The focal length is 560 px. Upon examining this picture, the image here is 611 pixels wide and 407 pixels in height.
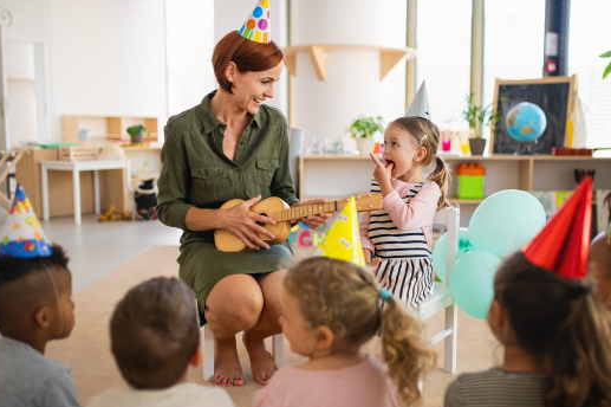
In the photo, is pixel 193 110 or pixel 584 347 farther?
pixel 193 110

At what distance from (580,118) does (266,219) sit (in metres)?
3.16

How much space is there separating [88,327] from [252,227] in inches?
45.4

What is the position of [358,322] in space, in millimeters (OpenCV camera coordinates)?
(94, 210, 987)

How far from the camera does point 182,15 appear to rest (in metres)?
8.84

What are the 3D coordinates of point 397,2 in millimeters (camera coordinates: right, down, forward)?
(1113, -2416, 6750)

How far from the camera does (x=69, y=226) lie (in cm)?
522

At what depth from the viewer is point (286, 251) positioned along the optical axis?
1848mm

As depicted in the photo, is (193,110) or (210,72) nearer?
(193,110)

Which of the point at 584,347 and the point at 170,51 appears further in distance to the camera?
the point at 170,51

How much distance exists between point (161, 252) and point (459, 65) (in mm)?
4347

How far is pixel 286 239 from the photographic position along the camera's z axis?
6.19ft

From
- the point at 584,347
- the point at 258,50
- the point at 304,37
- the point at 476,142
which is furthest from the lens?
the point at 304,37

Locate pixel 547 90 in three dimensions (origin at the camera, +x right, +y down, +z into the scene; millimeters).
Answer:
(1814, -845, 4151)

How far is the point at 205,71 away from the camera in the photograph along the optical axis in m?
8.59

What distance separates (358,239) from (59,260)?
601 millimetres

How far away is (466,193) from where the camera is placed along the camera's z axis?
167 inches

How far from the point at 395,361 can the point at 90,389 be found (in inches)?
48.5

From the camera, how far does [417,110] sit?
1967mm

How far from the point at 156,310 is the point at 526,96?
3.95 m

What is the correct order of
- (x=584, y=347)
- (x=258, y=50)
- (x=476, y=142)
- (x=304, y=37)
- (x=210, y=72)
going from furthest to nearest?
1. (x=210, y=72)
2. (x=304, y=37)
3. (x=476, y=142)
4. (x=258, y=50)
5. (x=584, y=347)

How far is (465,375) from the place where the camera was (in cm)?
93

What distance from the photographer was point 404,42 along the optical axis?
6846 millimetres
